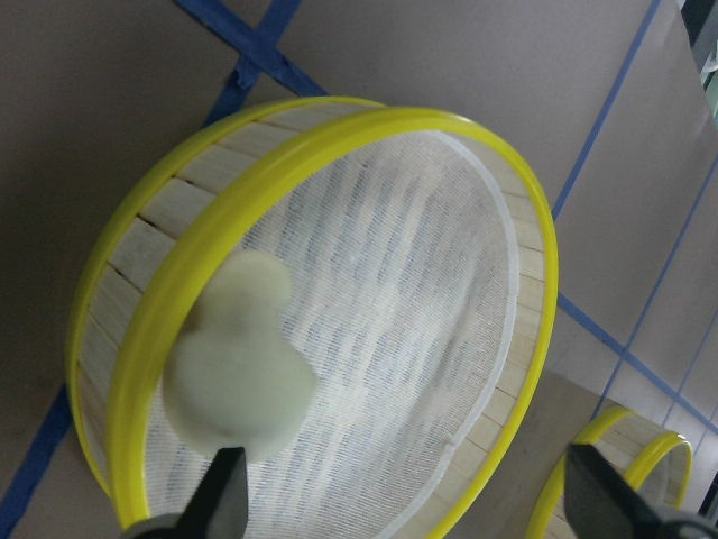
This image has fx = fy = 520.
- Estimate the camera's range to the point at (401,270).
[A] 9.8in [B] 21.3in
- [A]
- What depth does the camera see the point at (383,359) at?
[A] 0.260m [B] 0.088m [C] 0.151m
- [A]
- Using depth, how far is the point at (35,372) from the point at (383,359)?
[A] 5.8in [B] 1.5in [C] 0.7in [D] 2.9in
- [A]
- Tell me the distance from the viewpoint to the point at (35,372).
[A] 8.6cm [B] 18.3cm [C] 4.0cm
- [B]
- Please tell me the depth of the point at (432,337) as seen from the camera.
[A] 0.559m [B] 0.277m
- [B]
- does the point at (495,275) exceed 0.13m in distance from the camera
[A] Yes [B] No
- [A]
